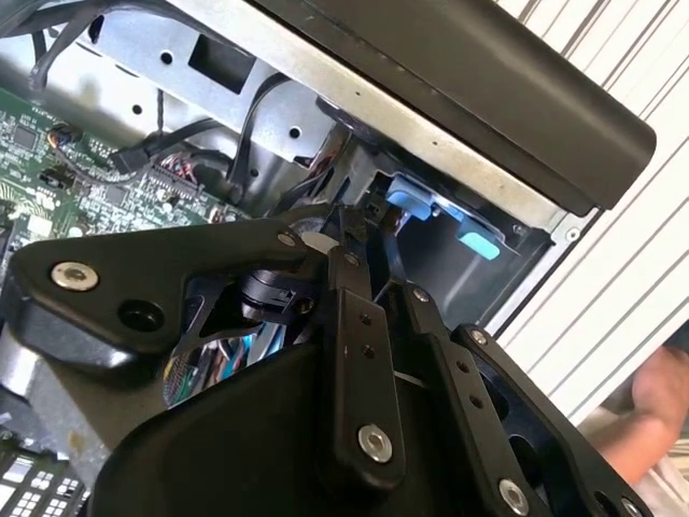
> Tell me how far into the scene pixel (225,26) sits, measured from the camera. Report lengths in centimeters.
around 11 centimeters
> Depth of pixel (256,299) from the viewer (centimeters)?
around 10 centimeters
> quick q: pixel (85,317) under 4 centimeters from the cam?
no
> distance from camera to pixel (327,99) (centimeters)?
around 13 centimeters
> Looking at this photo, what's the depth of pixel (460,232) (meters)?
around 0.16 meters
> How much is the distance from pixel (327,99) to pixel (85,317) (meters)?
around 0.09 meters
